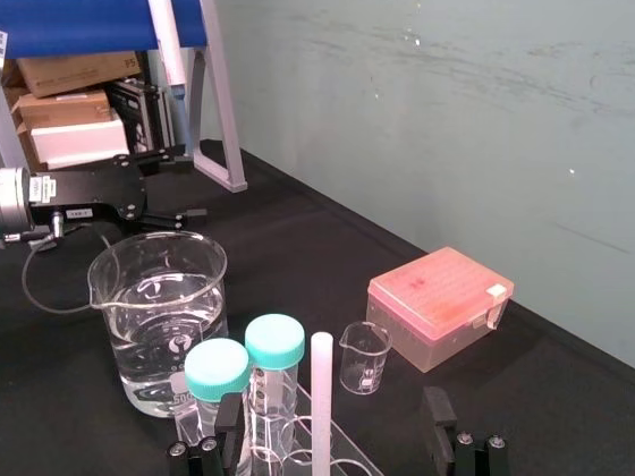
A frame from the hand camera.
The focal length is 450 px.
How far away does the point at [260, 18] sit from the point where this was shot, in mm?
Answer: Close to 1122 mm.
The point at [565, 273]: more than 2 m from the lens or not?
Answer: no
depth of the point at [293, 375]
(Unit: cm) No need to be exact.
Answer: About 26 cm from the camera.
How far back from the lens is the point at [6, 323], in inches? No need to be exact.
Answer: Approximately 16 in.
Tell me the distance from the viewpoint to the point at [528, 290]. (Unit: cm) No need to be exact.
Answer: It's 78 cm away.
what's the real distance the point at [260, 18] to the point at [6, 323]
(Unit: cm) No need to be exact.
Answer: Approximately 96 cm.
